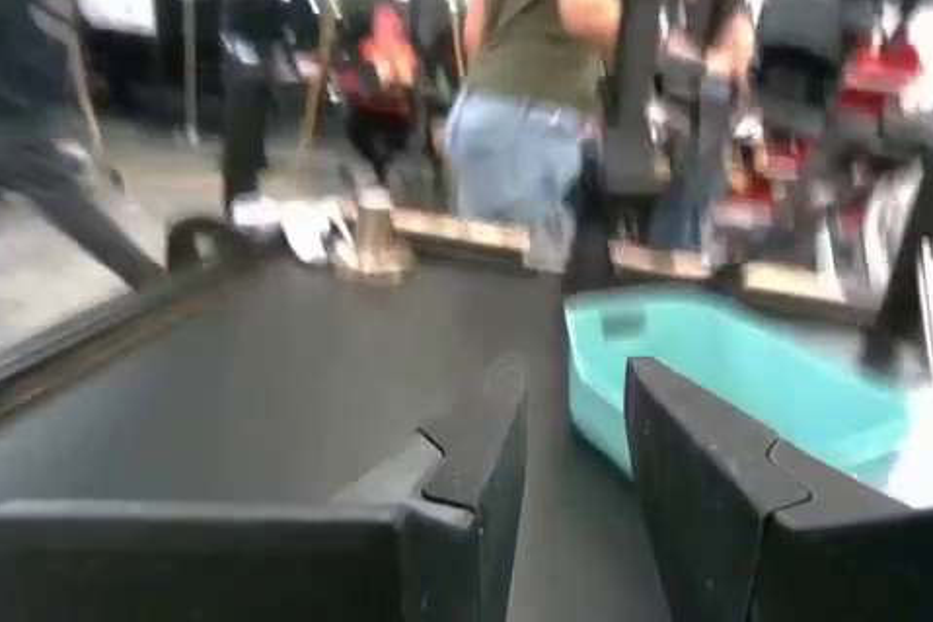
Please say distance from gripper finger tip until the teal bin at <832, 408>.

42.3 cm

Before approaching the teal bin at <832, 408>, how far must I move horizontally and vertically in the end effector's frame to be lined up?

right by 21.9 cm; down by 19.2 cm

